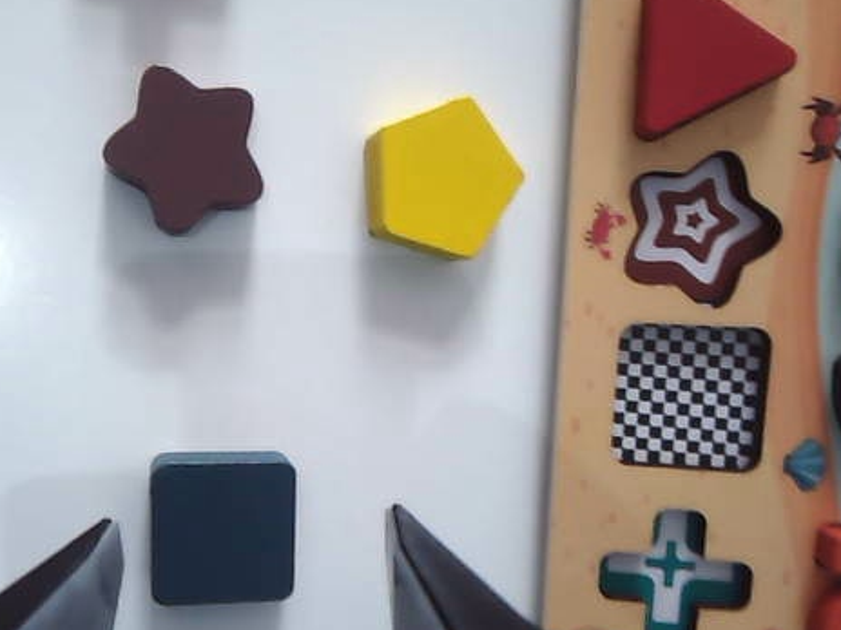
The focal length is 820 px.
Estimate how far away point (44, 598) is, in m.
0.089
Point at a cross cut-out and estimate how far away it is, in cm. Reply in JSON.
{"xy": [675, 580], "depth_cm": 21.6}
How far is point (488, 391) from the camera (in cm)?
21.4
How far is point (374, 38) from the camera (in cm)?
20.0
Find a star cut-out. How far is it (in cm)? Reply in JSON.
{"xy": [693, 229], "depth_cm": 20.4}
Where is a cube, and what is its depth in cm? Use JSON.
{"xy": [222, 529], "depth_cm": 19.1}
